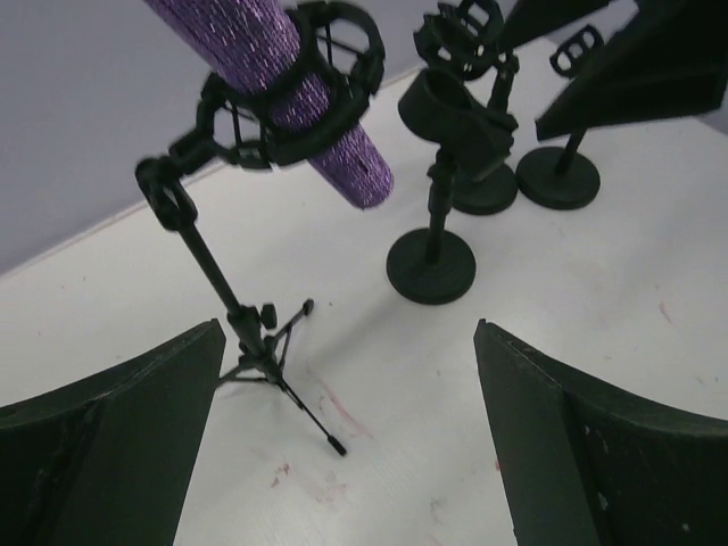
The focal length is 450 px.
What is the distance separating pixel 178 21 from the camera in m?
0.168

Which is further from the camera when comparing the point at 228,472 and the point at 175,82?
the point at 175,82

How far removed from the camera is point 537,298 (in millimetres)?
532

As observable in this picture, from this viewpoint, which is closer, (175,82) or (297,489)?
(297,489)

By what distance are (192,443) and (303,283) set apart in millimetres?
431

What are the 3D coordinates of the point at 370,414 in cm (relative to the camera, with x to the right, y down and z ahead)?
(0.3, 14.2, 46.4)

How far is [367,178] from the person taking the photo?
278 mm

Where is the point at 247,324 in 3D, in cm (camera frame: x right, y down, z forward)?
(-9.4, 3.6, 34.9)

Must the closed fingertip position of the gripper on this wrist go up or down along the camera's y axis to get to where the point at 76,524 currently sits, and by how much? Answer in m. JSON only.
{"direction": "down", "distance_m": 0.024}

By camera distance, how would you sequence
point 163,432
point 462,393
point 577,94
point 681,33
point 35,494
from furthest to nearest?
point 462,393 > point 577,94 > point 681,33 > point 163,432 > point 35,494

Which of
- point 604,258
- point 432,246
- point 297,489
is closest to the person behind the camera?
point 297,489

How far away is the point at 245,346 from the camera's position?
1.309 ft

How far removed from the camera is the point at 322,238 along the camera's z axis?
59.2cm

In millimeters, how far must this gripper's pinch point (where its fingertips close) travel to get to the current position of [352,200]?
161

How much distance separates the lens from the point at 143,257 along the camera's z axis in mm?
584

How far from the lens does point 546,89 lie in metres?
0.751

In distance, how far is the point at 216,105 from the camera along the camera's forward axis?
22.1 cm

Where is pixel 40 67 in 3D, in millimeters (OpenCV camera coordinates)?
(-345, -223, 466)

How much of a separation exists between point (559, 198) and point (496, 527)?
0.411 metres

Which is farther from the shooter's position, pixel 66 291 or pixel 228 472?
pixel 66 291

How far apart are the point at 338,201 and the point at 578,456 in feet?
1.874

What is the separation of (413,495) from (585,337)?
0.260 metres

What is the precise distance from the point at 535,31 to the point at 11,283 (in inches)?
25.86

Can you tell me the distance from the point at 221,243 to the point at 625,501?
22.93 inches

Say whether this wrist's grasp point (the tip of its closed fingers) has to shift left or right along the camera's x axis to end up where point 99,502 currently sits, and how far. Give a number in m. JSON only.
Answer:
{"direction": "left", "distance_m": 0.044}

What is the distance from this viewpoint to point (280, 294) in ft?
1.795

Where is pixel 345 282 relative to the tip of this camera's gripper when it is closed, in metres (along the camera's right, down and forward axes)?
(-0.021, -0.013, 0.403)
